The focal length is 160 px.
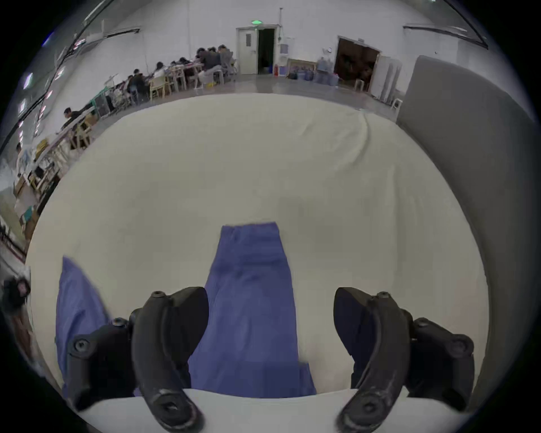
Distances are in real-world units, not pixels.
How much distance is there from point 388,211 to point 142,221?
445 mm

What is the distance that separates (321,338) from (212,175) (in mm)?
311

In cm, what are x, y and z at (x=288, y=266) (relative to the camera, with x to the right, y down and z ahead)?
(2.2, 6.1, 19.1)

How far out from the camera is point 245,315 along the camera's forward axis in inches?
6.07

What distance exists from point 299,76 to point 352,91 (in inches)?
74.20

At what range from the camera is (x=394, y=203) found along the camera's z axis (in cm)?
26.0

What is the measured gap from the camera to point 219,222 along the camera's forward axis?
0.227 metres

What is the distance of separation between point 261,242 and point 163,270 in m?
0.142

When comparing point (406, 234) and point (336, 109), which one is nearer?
point (406, 234)

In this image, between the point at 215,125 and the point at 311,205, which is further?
the point at 215,125

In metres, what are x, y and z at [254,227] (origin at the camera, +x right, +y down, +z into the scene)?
(-0.022, 0.016, 0.222)

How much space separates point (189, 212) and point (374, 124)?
0.769 metres

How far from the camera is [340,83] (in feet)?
14.702

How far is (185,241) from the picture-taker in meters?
0.207

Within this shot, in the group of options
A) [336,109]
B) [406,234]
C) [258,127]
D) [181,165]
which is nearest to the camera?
[406,234]

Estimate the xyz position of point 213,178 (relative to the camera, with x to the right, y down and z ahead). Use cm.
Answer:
(-10.6, -7.2, 28.3)

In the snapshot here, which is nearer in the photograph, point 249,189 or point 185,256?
point 185,256

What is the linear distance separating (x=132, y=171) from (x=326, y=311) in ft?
1.663

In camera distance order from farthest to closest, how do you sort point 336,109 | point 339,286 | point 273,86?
point 273,86 > point 336,109 > point 339,286

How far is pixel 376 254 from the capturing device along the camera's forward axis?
199 mm

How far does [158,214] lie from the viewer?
23.2 cm

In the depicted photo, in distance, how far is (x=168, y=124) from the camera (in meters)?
0.473

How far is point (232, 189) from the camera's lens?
0.266 metres
